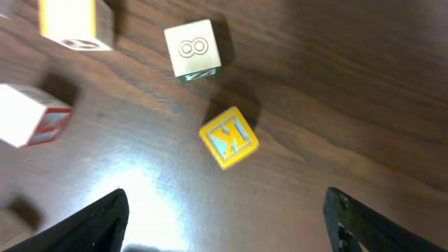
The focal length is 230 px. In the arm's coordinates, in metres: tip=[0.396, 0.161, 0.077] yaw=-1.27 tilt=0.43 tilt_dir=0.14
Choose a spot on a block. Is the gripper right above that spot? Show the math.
Block: pixel (226, 134)
Spot straight below the gripper: (214, 168)
Gap right in the image: about 0.007 m
Gap up in the image: about 0.028 m
Image right, in the arm's axes = (cos(yaw), sin(yaw)) = (cos(-1.27), sin(-1.27)) = (0.296, -0.955)
Image up, in the arm's axes = (-sin(yaw), cos(yaw)) = (0.955, 0.296)
Move = gap right * image right + gap up * image up = 0.007 * (0.296, -0.955) + 0.028 * (0.955, 0.296) = (0.029, 0.002) m
Target = tip + move = (0.396, 0.161) + (0.029, 0.002) = (0.425, 0.163) m
Length of the move = sqrt(0.029^2 + 0.002^2) = 0.029 m
Lined up (within 0.02 m)? 0.029 >= 0.02, so no
